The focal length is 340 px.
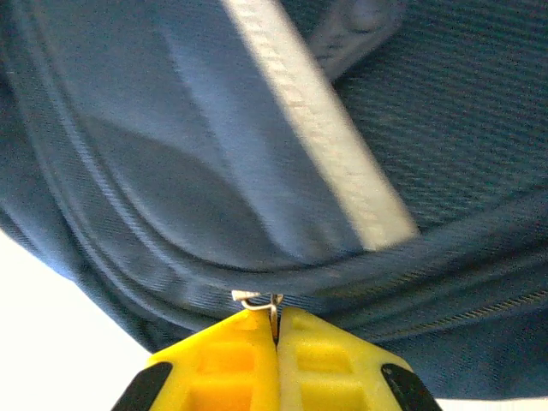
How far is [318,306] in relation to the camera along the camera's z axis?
0.09m

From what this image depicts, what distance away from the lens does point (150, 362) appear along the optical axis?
2.53 inches

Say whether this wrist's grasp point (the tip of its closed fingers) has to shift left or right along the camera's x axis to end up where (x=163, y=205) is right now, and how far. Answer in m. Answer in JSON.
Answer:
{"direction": "left", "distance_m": 0.030}

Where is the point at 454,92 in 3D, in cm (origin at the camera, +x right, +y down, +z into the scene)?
(3.7, -2.3, 6.7)

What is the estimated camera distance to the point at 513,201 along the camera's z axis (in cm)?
6.3

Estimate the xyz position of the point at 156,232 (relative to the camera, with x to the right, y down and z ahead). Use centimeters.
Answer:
(-3.2, 0.7, 9.2)

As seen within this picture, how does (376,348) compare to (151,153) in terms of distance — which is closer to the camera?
(376,348)

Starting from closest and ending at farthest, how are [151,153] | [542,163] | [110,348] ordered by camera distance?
[542,163], [151,153], [110,348]

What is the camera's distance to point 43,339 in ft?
0.70

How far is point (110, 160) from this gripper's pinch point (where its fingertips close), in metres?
0.07

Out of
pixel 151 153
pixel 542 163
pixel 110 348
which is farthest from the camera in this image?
pixel 110 348

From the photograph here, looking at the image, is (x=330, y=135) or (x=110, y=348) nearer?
(x=330, y=135)

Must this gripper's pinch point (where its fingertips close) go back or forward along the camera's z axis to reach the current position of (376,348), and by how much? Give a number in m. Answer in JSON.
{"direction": "back", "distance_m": 0.024}

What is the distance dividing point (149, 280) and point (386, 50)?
94 mm

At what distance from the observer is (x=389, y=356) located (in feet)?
0.22

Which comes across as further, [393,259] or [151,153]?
[151,153]

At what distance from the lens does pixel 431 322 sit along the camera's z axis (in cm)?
8.8

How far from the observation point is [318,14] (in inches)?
2.84

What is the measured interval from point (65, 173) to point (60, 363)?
6.35 inches

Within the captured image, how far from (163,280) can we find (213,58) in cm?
6.7

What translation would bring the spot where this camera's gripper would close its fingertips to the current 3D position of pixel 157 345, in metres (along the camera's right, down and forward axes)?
(-0.046, 0.021, 0.036)

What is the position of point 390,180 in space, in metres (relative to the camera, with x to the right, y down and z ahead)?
(0.025, -0.005, 0.070)

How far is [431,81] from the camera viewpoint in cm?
6.8

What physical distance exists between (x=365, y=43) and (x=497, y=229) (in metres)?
0.05

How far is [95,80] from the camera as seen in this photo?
97 mm
